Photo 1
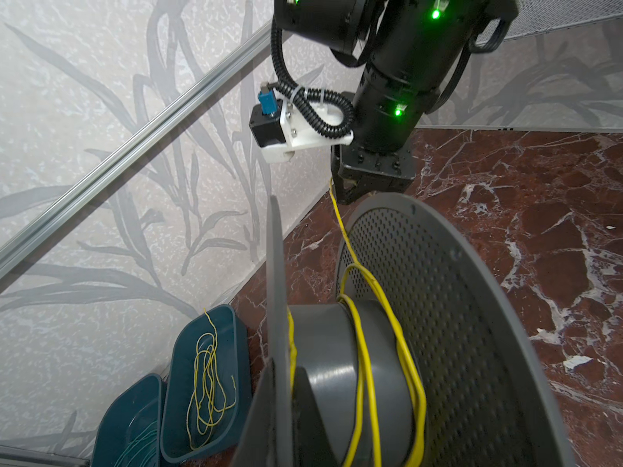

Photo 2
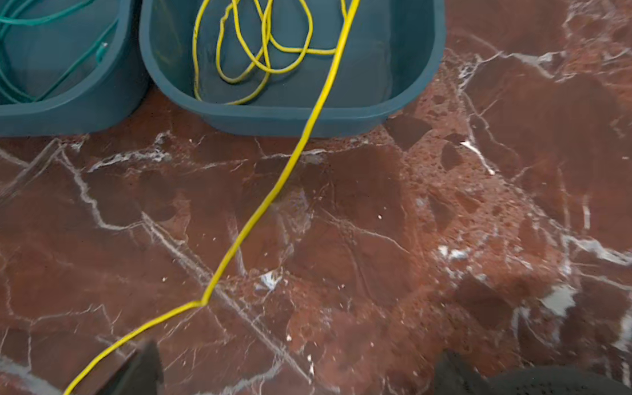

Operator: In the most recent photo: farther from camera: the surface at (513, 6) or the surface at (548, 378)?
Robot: the surface at (513, 6)
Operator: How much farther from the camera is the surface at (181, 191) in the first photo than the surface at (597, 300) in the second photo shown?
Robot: 30.4 centimetres
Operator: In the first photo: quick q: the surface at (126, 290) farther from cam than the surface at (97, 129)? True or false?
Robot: true
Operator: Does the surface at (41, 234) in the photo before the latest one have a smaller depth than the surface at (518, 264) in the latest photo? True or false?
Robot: false
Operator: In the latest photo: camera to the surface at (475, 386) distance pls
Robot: 8.4 centimetres
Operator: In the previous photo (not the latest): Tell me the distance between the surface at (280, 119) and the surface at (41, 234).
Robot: 45.4 centimetres
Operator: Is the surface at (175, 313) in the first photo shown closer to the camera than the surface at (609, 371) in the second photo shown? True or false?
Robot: false
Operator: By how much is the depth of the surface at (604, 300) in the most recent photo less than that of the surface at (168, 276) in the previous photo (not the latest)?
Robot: 33.4 centimetres
